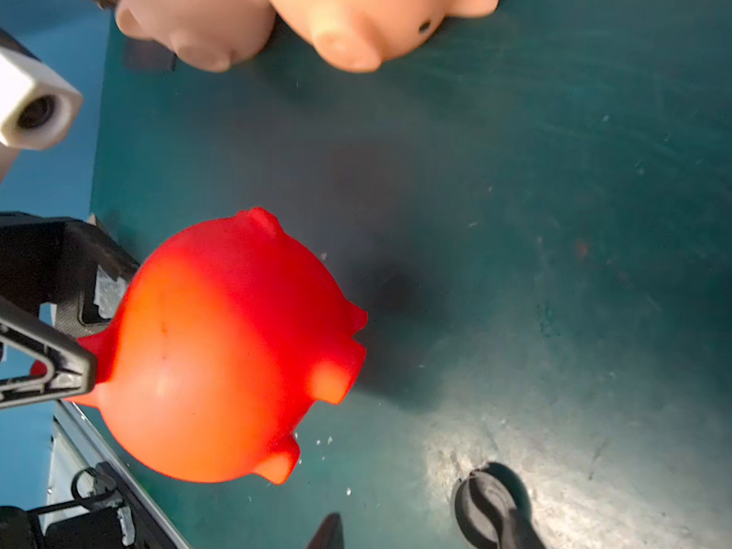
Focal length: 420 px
- If the arm adds an item to the left end of the row formed by the red piggy bank seen at <226, 344> and the peach piggy bank seen at <365, 1>, which one does it go next to, the red piggy bank seen at <226, 344> or the peach piggy bank seen at <365, 1>? Format: JSON
- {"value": "the red piggy bank"}
- If someone pokes the right side of the red piggy bank seen at <226, 344> from the camera's perspective, does it slide farther or closer with respect to the peach piggy bank seen at <365, 1>? Format: JSON
- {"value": "farther"}
